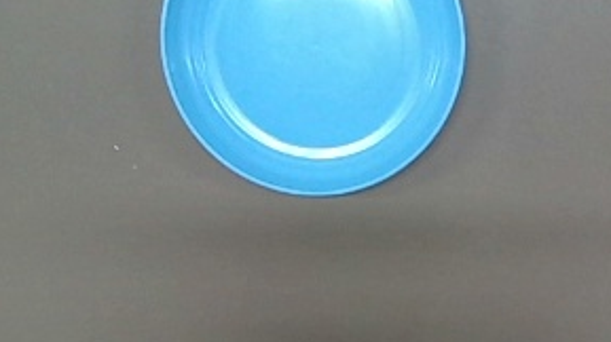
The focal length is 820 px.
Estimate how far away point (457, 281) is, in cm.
59.1
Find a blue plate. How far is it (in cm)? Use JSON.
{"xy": [311, 28], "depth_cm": 54.8}
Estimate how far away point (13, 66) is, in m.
0.558
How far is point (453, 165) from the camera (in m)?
0.573
